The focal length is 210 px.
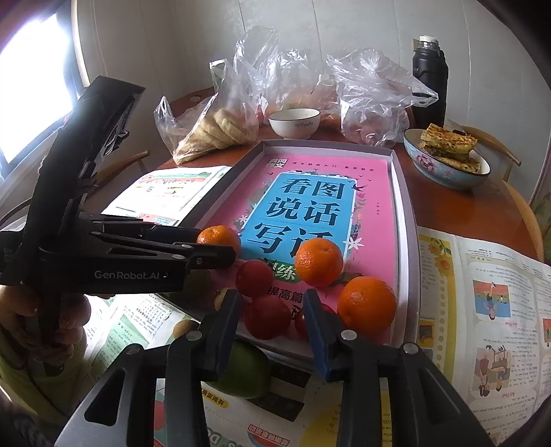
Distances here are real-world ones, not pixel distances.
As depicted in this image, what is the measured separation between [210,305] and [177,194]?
0.807 feet

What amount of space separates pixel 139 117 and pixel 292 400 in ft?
4.265

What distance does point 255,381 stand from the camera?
0.343 ft

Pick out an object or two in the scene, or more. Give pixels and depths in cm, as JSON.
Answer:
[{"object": "white bowl", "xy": [294, 123], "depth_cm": 36.5}, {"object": "red fruit", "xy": [267, 317], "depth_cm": 13.1}]

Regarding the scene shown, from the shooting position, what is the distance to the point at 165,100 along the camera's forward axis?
0.361 m

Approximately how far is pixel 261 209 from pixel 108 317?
230mm

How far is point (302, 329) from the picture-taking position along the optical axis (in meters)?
0.130

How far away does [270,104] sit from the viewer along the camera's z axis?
1.466 feet

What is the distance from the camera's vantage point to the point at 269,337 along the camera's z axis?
0.426ft

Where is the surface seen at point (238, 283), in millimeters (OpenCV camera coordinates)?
(-27, 34, 161)

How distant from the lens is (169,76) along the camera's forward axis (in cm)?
88.7

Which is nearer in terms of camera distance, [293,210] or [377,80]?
[293,210]

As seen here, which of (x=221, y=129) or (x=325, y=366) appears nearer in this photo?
(x=325, y=366)

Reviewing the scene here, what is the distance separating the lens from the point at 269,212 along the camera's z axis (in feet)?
0.797

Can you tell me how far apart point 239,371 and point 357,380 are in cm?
7.6

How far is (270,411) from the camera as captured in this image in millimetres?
113

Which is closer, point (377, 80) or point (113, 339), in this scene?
point (113, 339)

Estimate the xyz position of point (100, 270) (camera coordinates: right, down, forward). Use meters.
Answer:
(-0.076, 0.013, 0.070)
